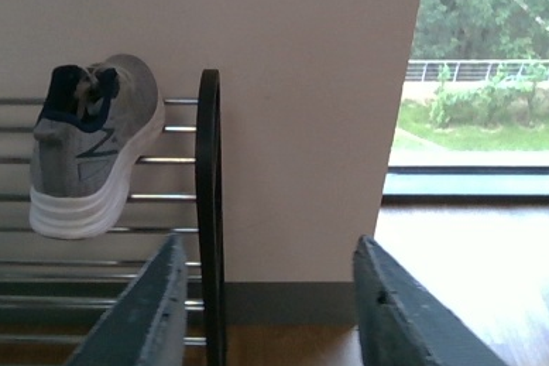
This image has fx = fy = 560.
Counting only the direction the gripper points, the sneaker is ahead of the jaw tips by 32 cm.
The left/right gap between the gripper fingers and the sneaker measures 12 cm left.
